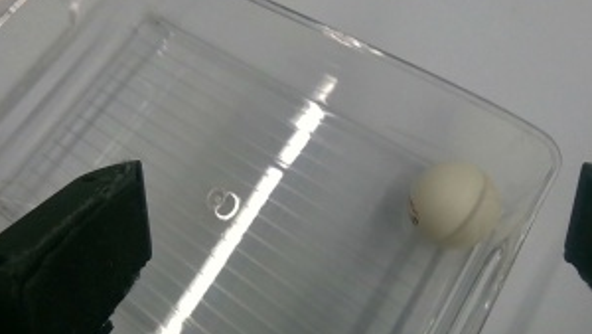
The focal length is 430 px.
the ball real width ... 0.037 m
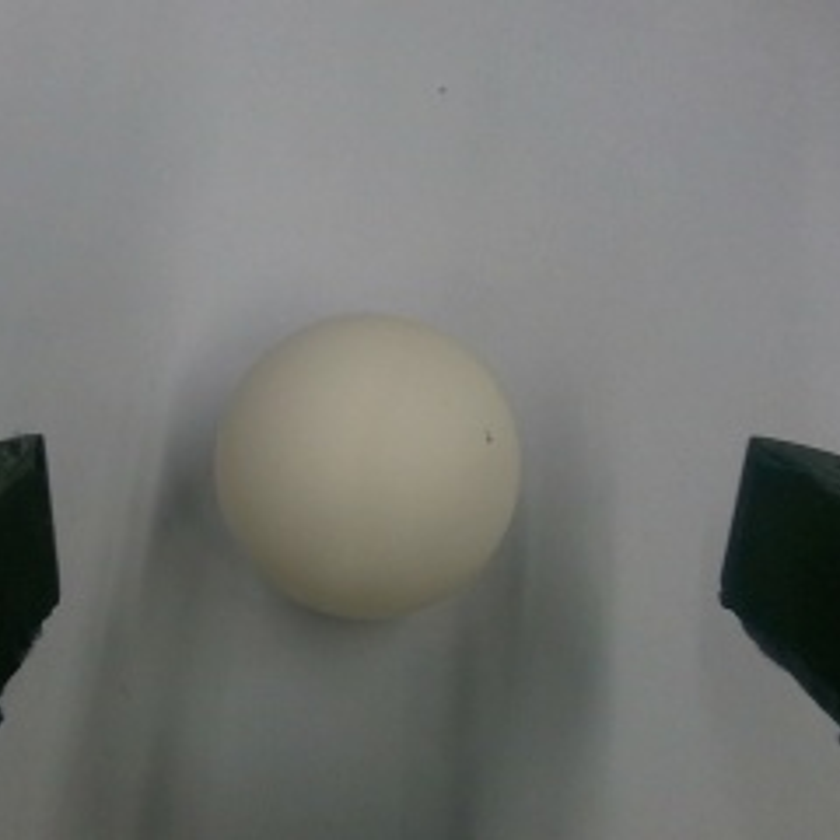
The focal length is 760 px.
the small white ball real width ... 0.038 m
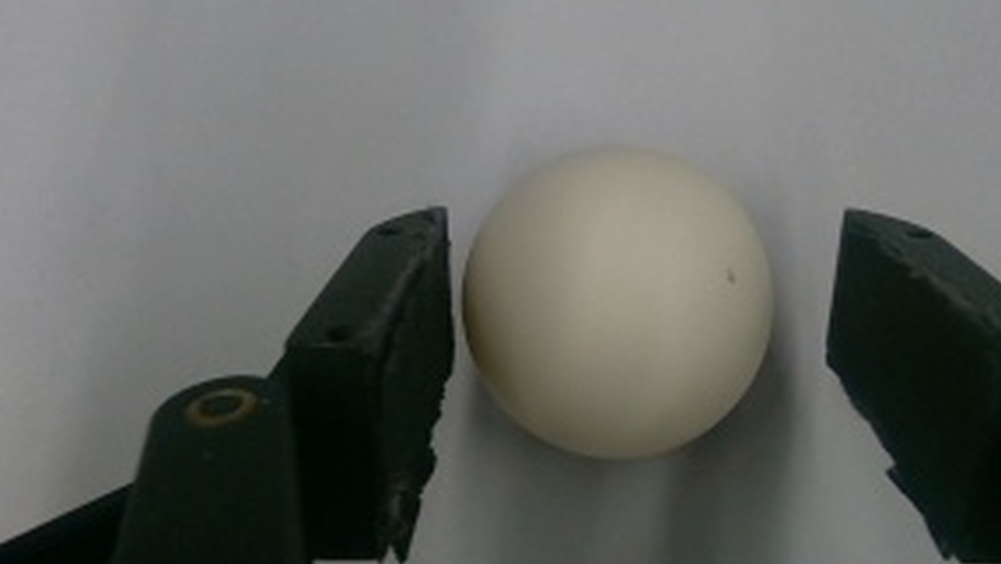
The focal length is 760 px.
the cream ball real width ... 0.033 m
